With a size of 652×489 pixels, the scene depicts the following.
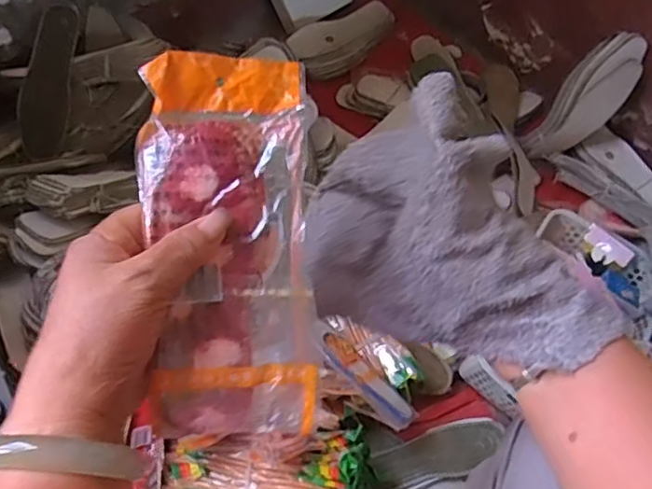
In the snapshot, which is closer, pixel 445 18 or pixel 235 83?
pixel 235 83

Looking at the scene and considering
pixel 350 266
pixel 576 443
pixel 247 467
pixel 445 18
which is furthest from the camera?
pixel 445 18

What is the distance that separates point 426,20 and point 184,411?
3.862ft

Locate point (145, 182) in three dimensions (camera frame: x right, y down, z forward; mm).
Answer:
(-94, -32, 320)

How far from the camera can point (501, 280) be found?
1.088ft

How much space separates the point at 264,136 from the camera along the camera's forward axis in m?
0.334

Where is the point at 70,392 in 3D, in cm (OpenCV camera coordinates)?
(-11.0, 6.3, 26.3)

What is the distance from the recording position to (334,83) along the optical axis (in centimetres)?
115.7

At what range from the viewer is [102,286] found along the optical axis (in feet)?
0.912

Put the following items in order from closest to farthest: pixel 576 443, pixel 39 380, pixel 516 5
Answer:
pixel 39 380 < pixel 576 443 < pixel 516 5

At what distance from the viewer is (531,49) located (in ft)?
3.763

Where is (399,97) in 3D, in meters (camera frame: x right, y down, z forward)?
(0.133, -0.266, 1.110)

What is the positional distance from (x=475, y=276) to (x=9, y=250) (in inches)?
22.94

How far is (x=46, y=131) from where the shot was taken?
34.50 inches

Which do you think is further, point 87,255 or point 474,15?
point 474,15

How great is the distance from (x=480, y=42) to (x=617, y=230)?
52.6cm

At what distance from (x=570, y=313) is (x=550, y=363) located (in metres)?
0.029

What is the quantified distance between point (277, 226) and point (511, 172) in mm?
763

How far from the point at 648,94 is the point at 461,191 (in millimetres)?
872

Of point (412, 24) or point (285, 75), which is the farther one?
point (412, 24)

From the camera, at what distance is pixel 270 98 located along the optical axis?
1.110 feet

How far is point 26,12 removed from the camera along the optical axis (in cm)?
87.4

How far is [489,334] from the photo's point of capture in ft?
1.155
